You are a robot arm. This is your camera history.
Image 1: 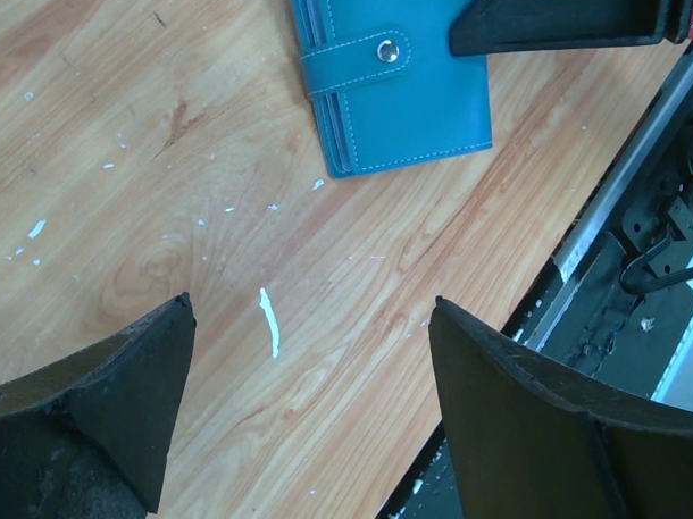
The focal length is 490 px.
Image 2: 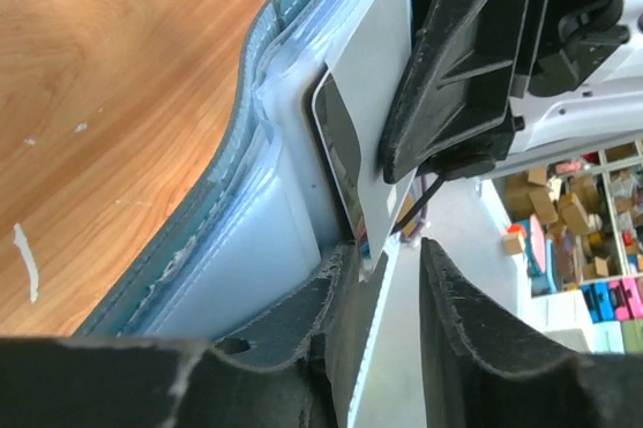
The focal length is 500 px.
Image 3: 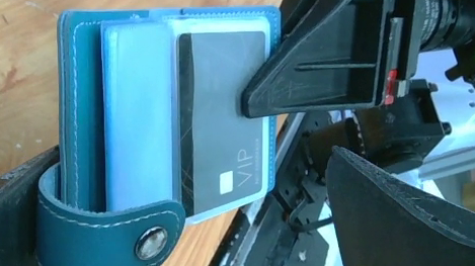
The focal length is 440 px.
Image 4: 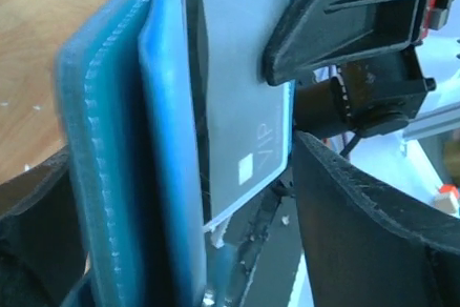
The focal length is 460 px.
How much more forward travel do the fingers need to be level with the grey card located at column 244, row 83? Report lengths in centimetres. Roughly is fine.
Approximately 2 cm.
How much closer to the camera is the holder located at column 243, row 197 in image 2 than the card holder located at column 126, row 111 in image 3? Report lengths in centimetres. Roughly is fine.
4 cm.
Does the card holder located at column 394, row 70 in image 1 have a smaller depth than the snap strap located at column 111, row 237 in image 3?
Nope.
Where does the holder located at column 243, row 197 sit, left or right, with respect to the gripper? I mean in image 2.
Left.
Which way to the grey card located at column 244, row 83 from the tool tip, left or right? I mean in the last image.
Right.
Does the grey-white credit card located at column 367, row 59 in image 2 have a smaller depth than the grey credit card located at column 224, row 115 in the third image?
Yep.
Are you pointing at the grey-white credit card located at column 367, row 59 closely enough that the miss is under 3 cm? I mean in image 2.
Nope.
